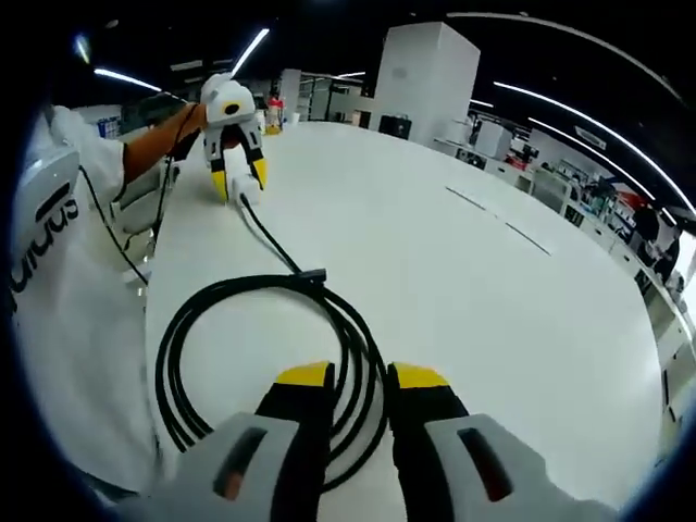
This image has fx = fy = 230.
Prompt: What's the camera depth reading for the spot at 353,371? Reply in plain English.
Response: 5.6 in.

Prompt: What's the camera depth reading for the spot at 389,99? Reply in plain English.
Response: 109.6 in.

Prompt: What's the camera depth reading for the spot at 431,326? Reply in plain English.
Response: 7.1 in.

